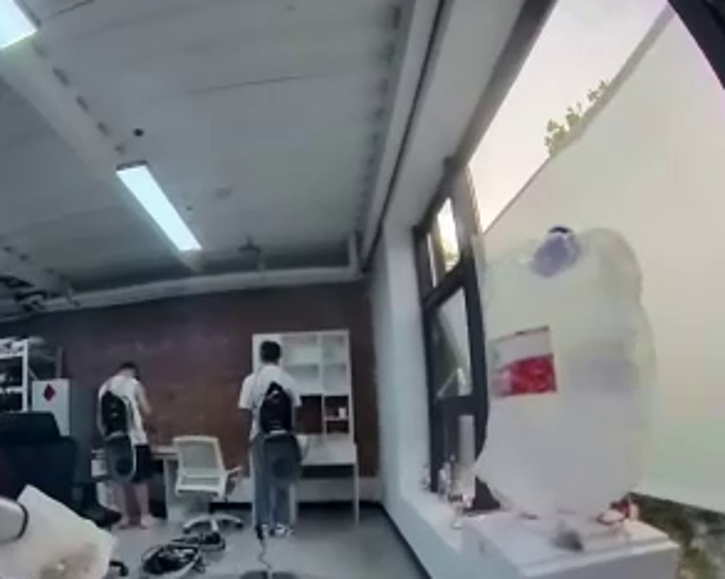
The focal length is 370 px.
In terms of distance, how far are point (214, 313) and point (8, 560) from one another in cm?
411.5

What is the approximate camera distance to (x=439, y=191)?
2.933 m

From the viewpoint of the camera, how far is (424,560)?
193.4 cm

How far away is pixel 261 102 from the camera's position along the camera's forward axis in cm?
225.0

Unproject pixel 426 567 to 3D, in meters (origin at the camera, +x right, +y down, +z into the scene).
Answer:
(0.469, 1.624, 1.875)

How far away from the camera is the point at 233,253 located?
4.112 meters

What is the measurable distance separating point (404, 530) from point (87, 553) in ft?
9.547

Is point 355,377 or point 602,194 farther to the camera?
point 355,377

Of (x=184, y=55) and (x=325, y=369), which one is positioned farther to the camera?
(x=325, y=369)

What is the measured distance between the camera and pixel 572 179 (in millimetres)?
1465

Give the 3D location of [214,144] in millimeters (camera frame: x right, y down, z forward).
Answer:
(-977, -1048, 2500)

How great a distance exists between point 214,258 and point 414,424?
112.00 inches

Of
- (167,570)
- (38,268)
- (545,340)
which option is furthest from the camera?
(38,268)

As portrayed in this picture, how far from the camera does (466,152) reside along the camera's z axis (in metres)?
2.407

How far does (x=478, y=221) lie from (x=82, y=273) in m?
4.225

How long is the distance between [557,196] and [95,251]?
4.034 metres

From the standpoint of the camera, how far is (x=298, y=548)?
2.436 metres

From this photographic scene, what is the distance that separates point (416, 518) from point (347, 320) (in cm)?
229.5

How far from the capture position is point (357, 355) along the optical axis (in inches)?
156.72

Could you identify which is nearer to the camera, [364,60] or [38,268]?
[364,60]

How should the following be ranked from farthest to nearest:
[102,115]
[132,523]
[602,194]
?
[132,523], [102,115], [602,194]

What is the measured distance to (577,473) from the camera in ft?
1.650

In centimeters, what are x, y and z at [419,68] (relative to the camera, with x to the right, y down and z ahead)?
(32.6, -116.6, 198.0)
